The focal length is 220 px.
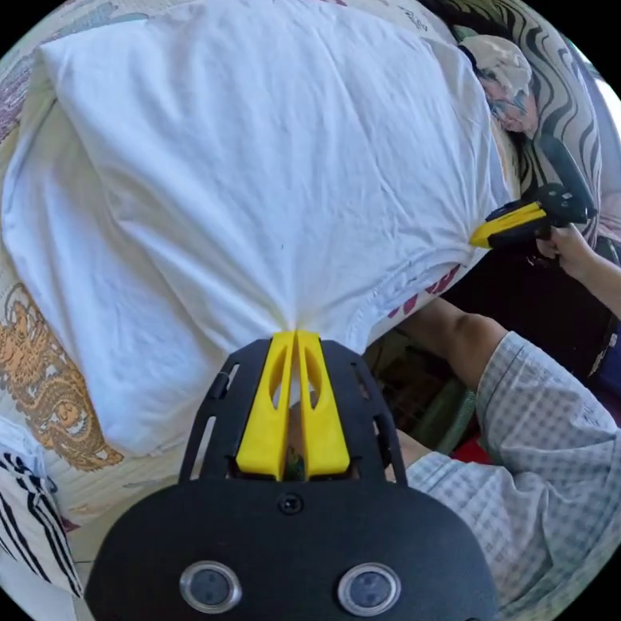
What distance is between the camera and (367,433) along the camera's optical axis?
67 millimetres

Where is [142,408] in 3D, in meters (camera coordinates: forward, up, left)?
(0.142, -0.079, 0.140)

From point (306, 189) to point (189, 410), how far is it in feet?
0.688

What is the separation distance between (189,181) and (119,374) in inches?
5.96

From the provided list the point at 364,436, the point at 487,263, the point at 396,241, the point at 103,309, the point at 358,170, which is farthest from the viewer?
the point at 487,263

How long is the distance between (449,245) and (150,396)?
37.6cm

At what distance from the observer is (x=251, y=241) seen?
0.504 feet

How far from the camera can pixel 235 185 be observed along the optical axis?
137 millimetres

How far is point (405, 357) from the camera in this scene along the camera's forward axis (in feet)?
3.847

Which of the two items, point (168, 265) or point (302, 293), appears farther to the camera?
point (302, 293)

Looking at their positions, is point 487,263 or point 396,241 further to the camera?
point 487,263

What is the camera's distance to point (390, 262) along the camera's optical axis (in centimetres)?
22.5

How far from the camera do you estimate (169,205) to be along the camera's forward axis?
4.68 inches

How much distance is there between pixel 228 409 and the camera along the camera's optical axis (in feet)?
0.237

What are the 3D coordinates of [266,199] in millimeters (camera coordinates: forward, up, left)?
(150, 81, 31)

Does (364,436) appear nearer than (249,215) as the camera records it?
Yes

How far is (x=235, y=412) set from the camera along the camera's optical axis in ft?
0.234

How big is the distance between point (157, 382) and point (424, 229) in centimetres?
31.0

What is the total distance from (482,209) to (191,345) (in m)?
0.452

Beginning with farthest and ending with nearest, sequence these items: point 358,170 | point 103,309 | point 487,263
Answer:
point 487,263, point 358,170, point 103,309

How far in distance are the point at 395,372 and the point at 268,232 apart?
111.4cm

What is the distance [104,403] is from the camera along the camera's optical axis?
11.9cm

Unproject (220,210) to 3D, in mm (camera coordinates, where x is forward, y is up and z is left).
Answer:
(137, 69, 60)
